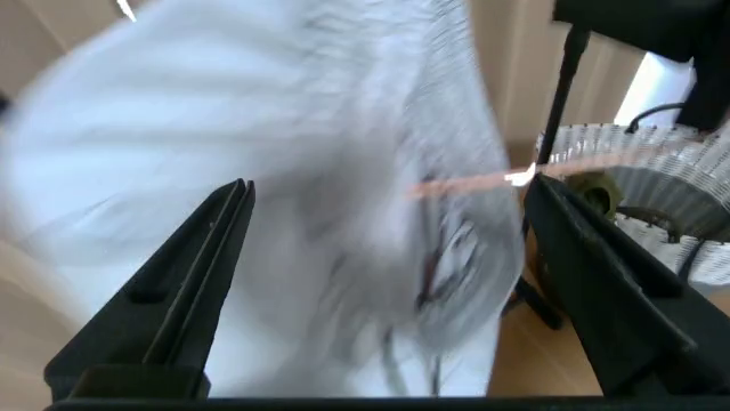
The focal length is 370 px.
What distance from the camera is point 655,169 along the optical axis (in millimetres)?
909

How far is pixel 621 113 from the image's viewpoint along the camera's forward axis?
1.257 meters

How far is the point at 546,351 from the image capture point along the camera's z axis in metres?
0.982

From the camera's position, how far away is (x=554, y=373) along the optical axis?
94.5cm

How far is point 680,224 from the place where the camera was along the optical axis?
36.46 inches

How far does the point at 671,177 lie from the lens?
0.902m

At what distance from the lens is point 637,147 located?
33.95 inches
